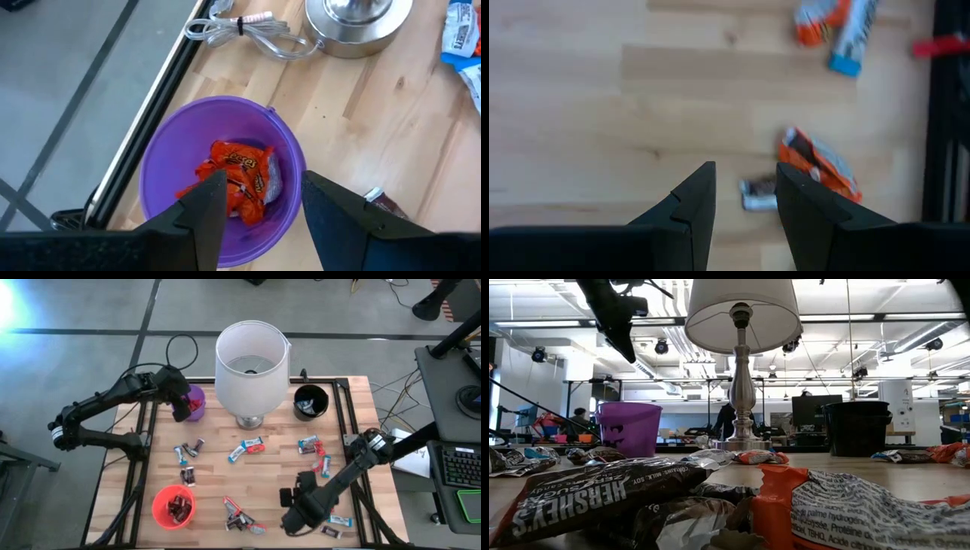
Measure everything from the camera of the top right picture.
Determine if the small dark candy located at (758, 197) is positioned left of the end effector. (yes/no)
No

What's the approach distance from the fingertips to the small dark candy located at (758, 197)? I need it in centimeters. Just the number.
8.6

